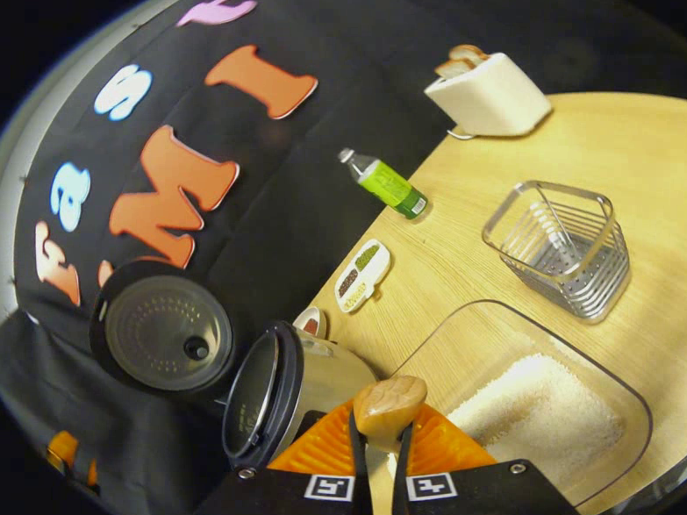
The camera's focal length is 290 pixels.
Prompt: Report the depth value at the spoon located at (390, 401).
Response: 0.102 m

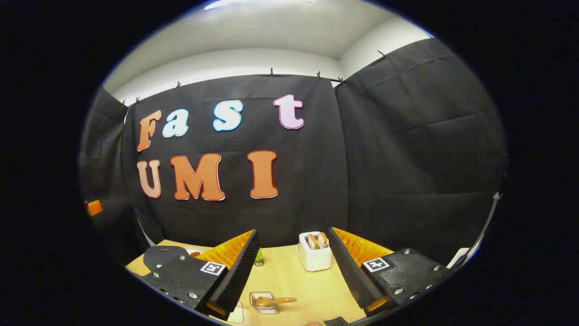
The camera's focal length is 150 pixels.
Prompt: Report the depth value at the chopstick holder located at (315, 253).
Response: 0.471 m

